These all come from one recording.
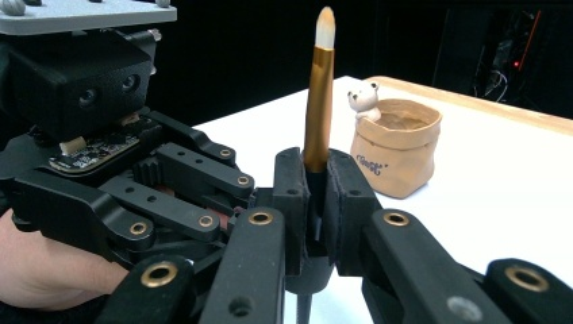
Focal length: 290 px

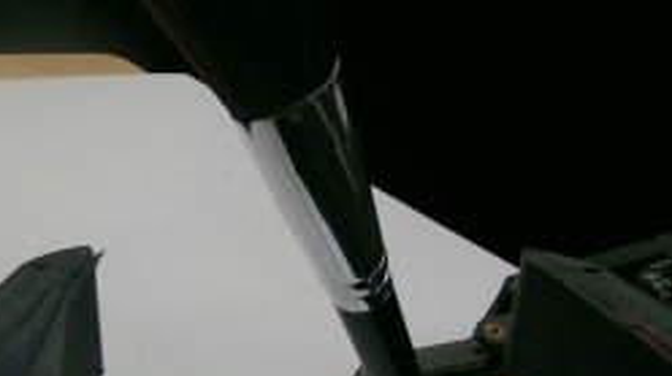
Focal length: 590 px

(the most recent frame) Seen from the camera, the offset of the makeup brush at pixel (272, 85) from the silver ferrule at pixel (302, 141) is 0.2 inches to the left, 0.2 inches up and 0.3 inches back.
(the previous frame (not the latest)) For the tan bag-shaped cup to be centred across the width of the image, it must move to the left.
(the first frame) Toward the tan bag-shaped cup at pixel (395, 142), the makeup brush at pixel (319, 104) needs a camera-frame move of 3.4 inches to the right, 0.0 inches down and 6.6 inches forward.
